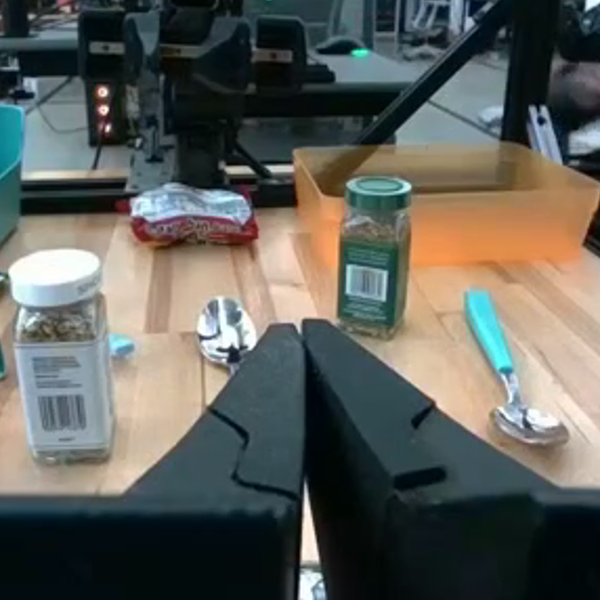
With fingers that open to 11 centimetres, is the spice jar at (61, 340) narrow enough for the gripper to close around it?
Yes
In comparison to the spice jar, how is the teal handle placed relative to the camera: closer or farther?
Farther
From the camera's view, to reach the spice jar, which way must the teal handle travel horizontally?
Left
